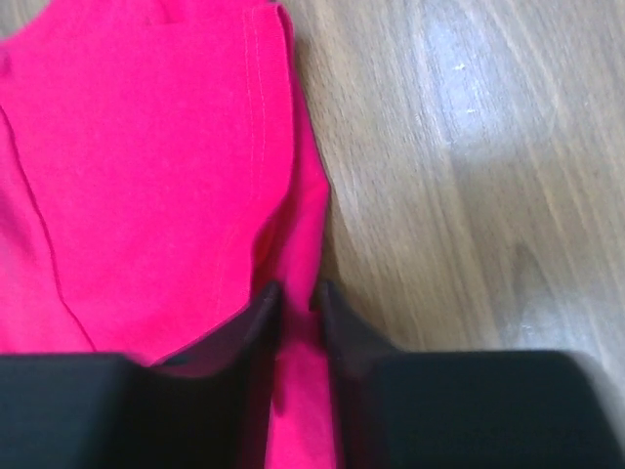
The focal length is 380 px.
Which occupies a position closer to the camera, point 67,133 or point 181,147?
point 181,147

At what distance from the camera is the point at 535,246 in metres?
0.128

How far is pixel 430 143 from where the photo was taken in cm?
13.7

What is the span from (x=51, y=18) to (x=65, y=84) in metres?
0.036

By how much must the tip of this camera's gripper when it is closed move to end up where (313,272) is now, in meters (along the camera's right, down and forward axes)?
(0.006, -0.005, 0.004)

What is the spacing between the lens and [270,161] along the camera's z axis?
155mm

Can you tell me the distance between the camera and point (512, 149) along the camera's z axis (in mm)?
127

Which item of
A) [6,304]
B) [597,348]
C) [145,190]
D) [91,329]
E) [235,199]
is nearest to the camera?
[597,348]

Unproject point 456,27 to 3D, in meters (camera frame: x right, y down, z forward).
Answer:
(0.048, -0.071, 0.129)

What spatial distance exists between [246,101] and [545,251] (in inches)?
4.97

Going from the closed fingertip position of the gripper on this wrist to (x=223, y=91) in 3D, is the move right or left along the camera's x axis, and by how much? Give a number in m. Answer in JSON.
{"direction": "left", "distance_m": 0.033}

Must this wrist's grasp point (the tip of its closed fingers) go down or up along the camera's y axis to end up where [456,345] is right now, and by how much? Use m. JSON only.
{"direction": "down", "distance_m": 0.021}

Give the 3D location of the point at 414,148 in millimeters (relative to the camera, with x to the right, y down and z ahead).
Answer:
(36, -32, 140)

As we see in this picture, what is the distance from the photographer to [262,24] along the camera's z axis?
5.83 inches

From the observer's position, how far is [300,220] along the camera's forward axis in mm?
154

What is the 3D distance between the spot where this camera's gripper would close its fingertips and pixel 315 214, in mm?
29

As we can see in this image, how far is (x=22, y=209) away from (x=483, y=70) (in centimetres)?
25.1

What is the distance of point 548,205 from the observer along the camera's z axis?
0.125 meters

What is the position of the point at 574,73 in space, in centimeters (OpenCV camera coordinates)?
(8.1, -5.0, 11.7)

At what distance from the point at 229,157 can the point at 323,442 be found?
5.00 inches

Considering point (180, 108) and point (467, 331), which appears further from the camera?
point (180, 108)

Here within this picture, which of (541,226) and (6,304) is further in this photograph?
(6,304)

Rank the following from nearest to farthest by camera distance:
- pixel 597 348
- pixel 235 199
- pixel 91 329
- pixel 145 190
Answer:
pixel 597 348 → pixel 235 199 → pixel 145 190 → pixel 91 329

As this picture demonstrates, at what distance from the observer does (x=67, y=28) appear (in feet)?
0.642

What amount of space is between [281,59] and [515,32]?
82 millimetres

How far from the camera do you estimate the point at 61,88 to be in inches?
7.86
